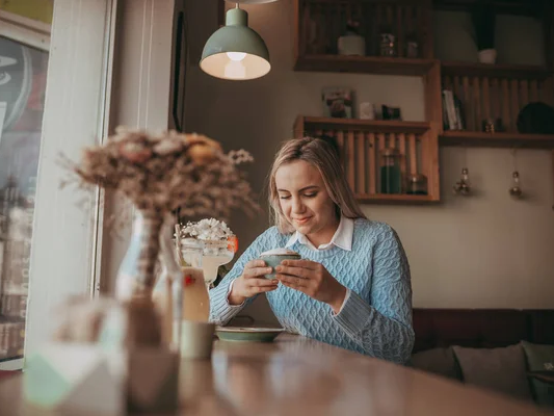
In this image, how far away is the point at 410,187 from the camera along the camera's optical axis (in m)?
3.46

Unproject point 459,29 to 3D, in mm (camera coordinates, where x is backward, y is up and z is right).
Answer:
(-3784, 1256, 1288)

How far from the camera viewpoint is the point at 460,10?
379 cm

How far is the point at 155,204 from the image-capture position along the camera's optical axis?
613 millimetres

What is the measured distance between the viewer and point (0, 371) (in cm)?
125

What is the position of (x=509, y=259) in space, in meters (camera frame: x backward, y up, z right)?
(-3.61, -0.34, 1.56)

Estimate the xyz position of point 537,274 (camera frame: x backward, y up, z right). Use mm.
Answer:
(-3609, -442, 1746)

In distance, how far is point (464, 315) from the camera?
10.5 ft

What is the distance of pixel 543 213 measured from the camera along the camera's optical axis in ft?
12.0

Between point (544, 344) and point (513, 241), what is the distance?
0.75 m

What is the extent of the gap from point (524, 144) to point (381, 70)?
1071 millimetres

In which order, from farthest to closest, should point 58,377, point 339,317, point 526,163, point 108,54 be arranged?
1. point 526,163
2. point 108,54
3. point 339,317
4. point 58,377

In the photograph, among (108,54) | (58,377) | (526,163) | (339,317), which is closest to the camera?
(58,377)

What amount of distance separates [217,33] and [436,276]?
220 centimetres

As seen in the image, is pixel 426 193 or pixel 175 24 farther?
pixel 426 193

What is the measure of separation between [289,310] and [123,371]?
4.42 feet

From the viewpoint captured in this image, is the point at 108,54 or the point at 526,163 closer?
the point at 108,54

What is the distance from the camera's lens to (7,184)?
4.17 feet

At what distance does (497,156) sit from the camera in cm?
368

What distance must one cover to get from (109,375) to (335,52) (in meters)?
3.32

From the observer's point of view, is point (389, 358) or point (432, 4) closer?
point (389, 358)

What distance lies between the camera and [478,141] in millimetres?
3588

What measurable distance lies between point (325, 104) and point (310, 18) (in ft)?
1.92
